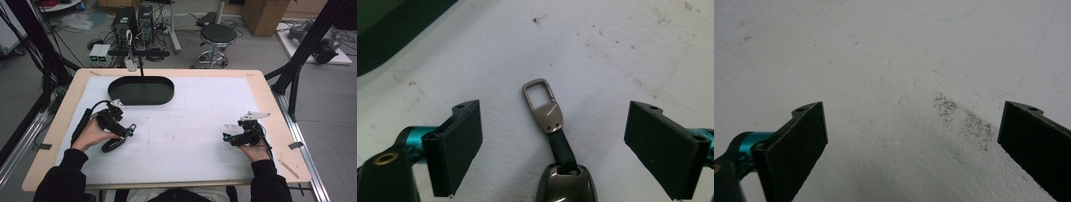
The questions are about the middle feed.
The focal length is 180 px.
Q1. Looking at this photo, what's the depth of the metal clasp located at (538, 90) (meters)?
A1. Estimated at 0.146 m.

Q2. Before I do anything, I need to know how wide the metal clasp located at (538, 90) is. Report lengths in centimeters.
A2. 2.0 cm or so.

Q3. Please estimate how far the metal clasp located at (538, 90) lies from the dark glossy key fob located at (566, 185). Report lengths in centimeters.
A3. Estimated: 7.1 cm.

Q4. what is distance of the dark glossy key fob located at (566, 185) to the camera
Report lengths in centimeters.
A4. 11.5 cm from the camera.

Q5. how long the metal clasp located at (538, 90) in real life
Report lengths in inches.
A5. It measures roughly 1.7 in.

